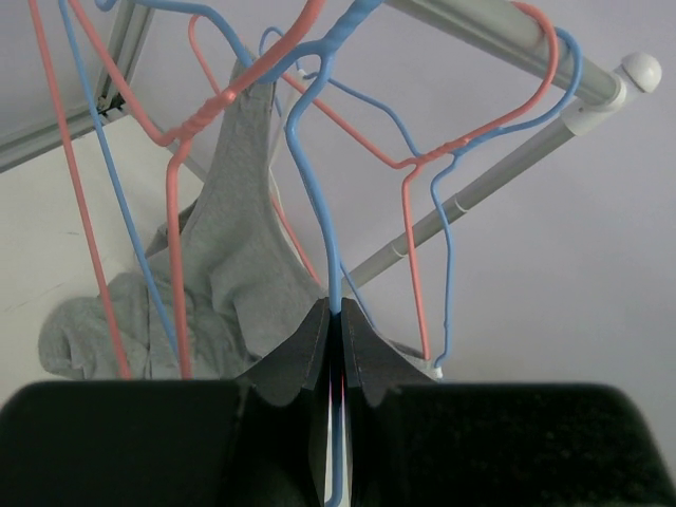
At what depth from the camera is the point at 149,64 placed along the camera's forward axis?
2.026 ft

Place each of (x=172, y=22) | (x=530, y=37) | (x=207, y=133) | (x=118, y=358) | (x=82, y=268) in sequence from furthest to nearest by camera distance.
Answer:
(x=207, y=133) → (x=172, y=22) → (x=82, y=268) → (x=118, y=358) → (x=530, y=37)

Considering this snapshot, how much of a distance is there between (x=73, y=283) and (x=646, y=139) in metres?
0.670

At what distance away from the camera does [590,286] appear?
567 mm

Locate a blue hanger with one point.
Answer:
(332,254)

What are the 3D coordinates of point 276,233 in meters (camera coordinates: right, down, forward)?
(-0.054, -0.022, 0.347)

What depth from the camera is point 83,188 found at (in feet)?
1.812

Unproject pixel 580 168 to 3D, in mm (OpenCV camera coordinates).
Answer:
(281, -107, 481)

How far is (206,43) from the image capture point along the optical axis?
561mm

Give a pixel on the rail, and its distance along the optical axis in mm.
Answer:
(507, 43), 178 mm

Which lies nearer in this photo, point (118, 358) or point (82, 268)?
point (118, 358)

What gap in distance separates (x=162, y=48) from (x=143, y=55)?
0.042m

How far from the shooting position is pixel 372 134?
1.807ft

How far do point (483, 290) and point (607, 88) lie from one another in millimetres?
395

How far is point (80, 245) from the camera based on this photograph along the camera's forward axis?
1.688 feet

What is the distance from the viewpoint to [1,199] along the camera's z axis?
48.5 centimetres

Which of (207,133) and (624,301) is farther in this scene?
(207,133)

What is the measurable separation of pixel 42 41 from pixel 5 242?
230 millimetres

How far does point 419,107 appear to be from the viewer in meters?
0.507
